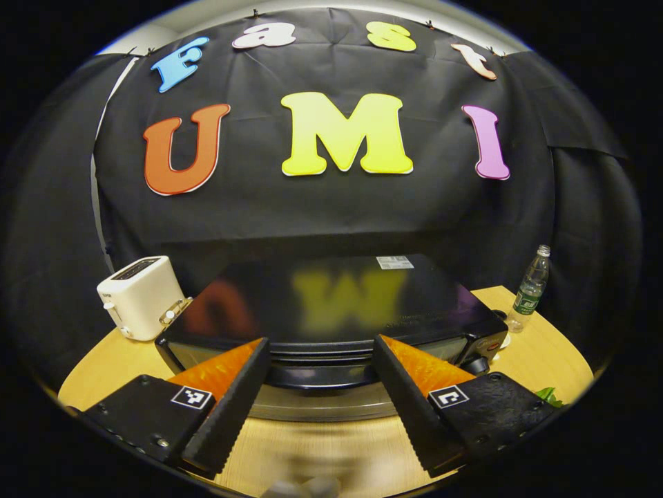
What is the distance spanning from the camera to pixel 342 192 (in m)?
0.525

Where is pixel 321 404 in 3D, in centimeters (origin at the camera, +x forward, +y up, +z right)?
(14.5, -15.1, -0.7)

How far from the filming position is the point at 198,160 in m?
0.469

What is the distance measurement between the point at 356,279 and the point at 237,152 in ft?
1.561

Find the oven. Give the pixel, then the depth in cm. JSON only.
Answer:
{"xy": [333, 311], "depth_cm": 18.8}

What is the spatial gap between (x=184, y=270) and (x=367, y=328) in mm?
594

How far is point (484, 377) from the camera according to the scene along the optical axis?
0.064 metres

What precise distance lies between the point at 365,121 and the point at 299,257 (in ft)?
1.463

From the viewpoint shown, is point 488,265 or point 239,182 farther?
point 488,265

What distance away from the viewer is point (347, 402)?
14.5cm

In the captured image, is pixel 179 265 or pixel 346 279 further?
pixel 179 265

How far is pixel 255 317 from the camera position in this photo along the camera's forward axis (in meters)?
0.181

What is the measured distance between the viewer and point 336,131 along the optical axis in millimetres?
490

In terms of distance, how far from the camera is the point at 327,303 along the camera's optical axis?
202 mm

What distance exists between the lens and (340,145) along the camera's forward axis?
500 millimetres

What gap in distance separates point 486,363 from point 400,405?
13.9cm

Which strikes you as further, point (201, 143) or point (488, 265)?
point (488, 265)

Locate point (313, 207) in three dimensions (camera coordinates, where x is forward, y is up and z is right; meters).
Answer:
(0.528, 0.116, -0.043)
